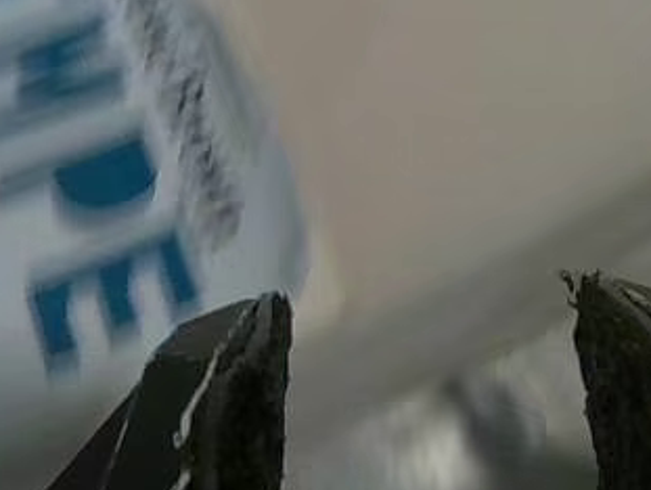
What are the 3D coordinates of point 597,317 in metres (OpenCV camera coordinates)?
(0.033, 0.009, 0.104)

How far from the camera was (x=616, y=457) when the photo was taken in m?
0.10

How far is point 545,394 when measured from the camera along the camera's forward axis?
0.70 metres

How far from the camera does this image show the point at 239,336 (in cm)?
9.2

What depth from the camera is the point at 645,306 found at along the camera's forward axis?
3.58 inches

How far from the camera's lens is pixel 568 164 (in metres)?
0.25

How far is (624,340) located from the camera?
0.09 m

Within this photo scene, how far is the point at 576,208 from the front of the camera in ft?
0.83

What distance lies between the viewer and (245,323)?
0.316 ft

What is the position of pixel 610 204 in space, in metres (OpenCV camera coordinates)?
(0.086, -0.012, 0.257)

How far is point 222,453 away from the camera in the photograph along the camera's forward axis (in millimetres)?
77

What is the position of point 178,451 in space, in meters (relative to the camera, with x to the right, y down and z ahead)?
(-0.012, 0.017, 0.072)
